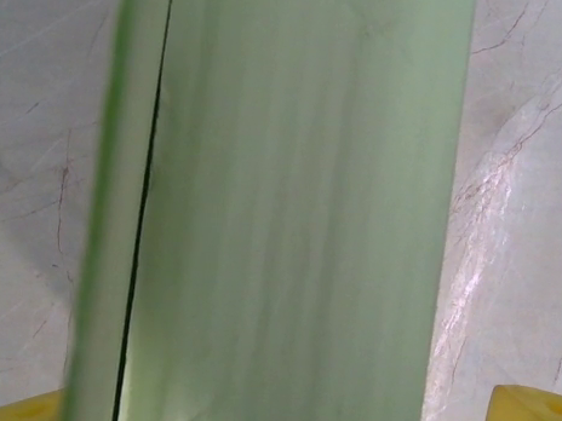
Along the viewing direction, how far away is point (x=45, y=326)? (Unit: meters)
0.156 meters
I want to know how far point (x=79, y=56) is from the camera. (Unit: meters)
0.161 meters
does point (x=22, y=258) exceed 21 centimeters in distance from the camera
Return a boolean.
false
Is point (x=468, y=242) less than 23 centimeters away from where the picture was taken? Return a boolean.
true
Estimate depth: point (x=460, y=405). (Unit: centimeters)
16.4 centimeters
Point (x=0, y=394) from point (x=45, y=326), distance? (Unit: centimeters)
2.7 centimeters
